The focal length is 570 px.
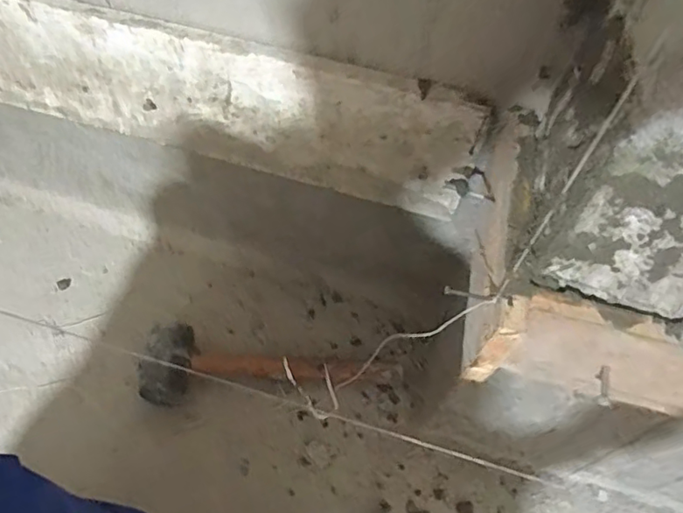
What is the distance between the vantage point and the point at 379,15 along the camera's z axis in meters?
0.468

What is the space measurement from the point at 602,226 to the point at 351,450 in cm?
45.9

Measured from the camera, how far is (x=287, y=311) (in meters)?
0.812

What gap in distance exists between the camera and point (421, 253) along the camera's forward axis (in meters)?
0.727

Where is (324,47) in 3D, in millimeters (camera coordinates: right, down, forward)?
(-15, -187, 508)

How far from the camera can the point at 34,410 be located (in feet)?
2.275

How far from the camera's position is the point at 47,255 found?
84.3 cm

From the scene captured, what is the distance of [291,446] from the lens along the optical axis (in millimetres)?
698

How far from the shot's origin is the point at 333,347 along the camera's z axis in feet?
2.580

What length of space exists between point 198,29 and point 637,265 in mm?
420

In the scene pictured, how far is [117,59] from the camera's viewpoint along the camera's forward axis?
56.3cm

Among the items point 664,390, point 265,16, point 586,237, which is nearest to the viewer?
point 586,237

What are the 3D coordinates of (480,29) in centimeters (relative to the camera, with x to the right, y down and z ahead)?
(10.9, -17.9, 45.2)

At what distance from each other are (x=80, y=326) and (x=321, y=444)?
14.69 inches

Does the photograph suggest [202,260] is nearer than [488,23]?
No

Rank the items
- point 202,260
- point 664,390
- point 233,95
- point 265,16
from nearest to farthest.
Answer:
1. point 664,390
2. point 265,16
3. point 233,95
4. point 202,260

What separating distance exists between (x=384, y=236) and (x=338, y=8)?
32.4 centimetres

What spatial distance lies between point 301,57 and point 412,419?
1.557 feet

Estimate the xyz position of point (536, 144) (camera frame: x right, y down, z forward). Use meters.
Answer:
(0.162, -0.094, 0.481)

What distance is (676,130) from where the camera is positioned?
28.7 cm

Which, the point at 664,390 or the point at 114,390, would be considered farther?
the point at 114,390

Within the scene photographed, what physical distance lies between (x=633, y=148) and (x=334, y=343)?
1.779 ft

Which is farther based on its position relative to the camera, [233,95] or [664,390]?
[233,95]
